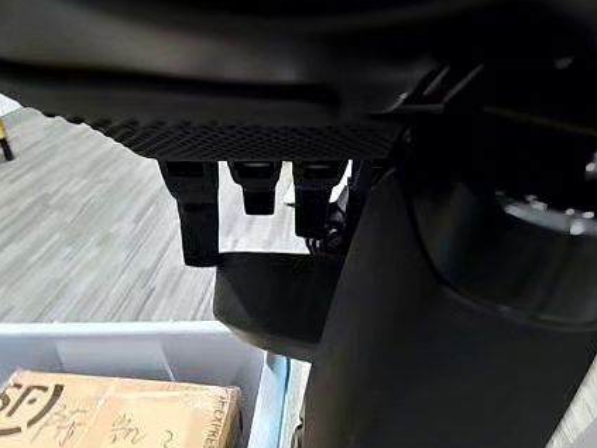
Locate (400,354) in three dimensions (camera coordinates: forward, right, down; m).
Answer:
(0.069, 0.016, 0.021)

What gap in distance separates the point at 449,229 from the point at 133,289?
1.314 meters

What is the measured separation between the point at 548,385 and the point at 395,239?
3.1cm

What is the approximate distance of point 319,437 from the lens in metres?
0.085

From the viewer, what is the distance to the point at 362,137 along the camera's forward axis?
0.240 feet

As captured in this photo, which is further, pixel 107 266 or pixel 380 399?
pixel 107 266

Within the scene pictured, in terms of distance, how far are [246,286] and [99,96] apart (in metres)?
0.120

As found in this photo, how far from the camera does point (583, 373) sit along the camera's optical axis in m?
0.064

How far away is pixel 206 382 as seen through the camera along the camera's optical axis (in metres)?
0.505

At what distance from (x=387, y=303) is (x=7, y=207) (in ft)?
6.481

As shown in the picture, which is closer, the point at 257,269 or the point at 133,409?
the point at 257,269

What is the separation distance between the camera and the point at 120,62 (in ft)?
0.183

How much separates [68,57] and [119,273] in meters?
1.387

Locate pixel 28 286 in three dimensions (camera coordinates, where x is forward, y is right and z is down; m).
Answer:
(1.252, -0.812, 0.187)

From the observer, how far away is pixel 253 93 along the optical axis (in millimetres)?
60

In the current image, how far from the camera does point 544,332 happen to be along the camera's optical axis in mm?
61

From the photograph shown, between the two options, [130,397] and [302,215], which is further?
[130,397]

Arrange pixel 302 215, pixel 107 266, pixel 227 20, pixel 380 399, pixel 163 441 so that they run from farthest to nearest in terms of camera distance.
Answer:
pixel 107 266 → pixel 163 441 → pixel 302 215 → pixel 380 399 → pixel 227 20

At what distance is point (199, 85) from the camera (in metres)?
0.059

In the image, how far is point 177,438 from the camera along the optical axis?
419mm

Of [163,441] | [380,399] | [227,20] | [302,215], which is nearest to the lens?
[227,20]

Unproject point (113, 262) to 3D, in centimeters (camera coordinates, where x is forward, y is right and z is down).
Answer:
(136.6, -60.5, 12.5)

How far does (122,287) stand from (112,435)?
901 mm
